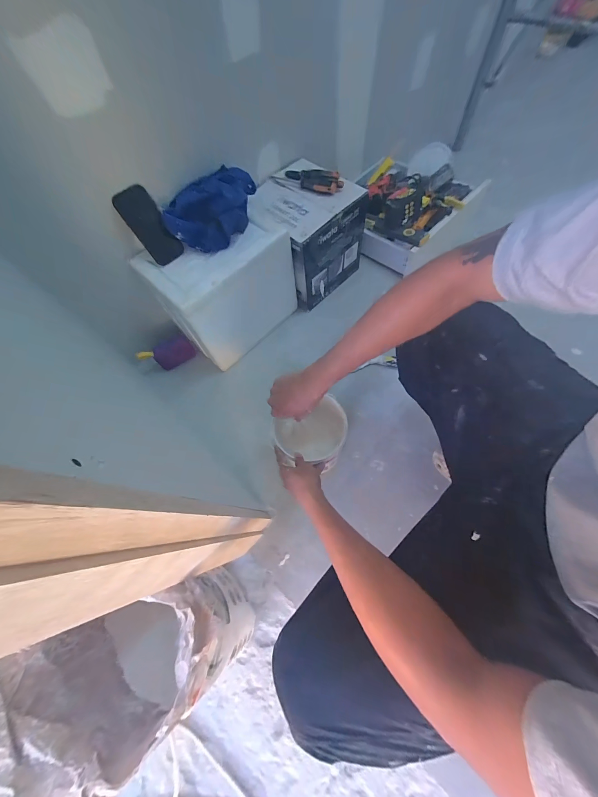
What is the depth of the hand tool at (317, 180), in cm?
84.4
